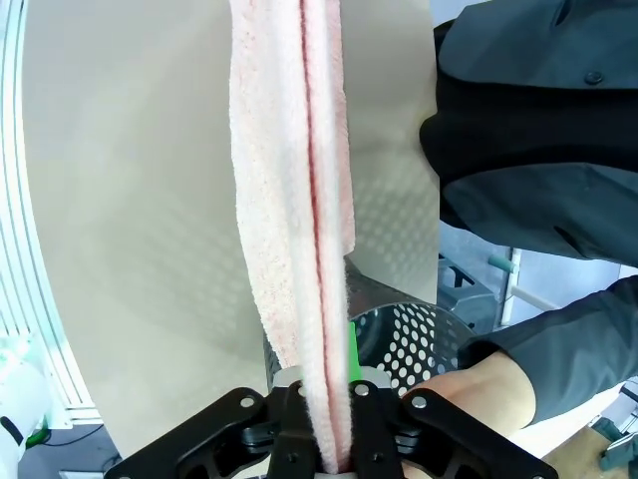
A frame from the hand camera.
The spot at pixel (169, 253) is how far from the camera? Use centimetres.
44.5 centimetres
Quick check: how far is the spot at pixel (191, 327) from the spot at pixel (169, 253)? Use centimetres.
11.2 centimetres
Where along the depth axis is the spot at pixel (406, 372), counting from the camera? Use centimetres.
49.8 centimetres
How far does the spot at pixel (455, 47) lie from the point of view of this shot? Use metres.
0.459 metres
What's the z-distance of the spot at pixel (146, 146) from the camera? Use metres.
0.401 metres
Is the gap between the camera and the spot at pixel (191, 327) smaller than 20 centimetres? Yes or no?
no
